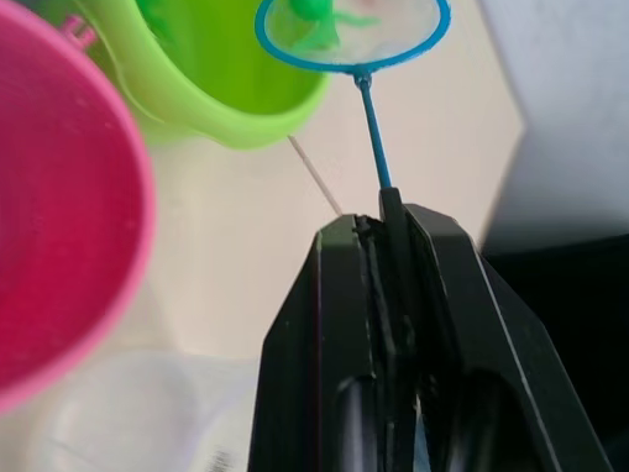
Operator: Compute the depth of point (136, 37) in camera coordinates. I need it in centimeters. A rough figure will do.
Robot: 17 cm
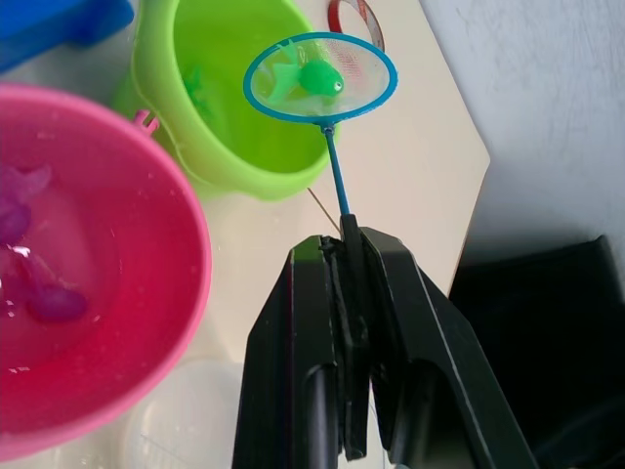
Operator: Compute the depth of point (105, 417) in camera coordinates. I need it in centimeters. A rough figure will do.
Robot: 12 cm
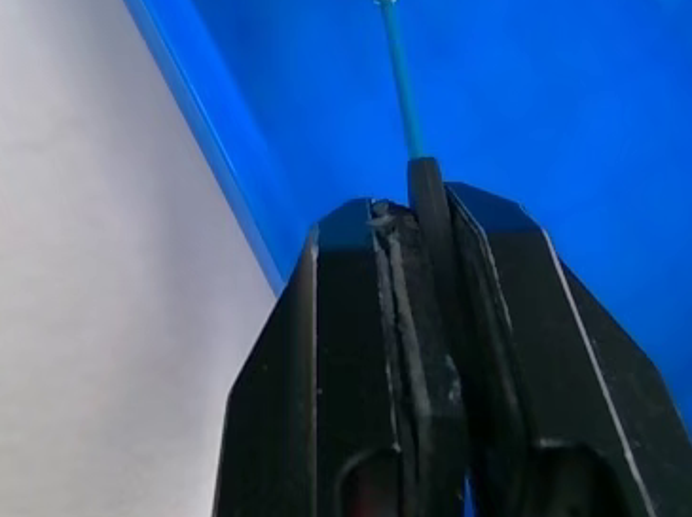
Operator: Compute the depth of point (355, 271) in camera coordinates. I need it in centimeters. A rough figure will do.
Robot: 7 cm
